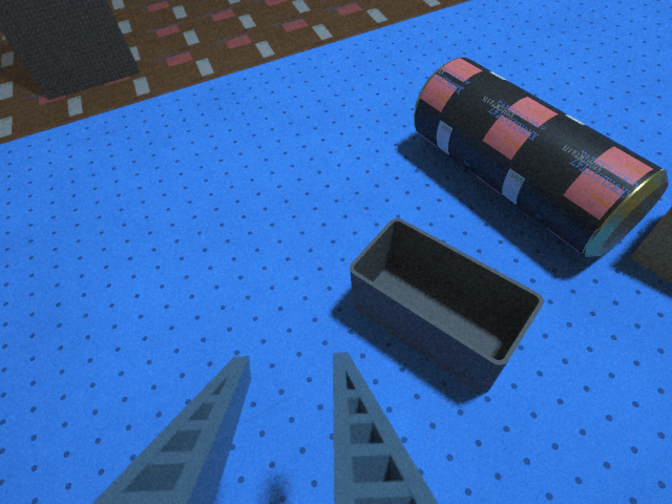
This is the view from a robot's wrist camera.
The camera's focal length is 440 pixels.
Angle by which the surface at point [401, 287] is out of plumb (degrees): 90
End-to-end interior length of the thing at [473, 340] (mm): 74
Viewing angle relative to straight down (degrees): 36
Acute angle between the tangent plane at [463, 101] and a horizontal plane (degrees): 37
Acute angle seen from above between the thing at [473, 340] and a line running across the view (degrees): 39
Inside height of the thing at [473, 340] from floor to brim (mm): 34
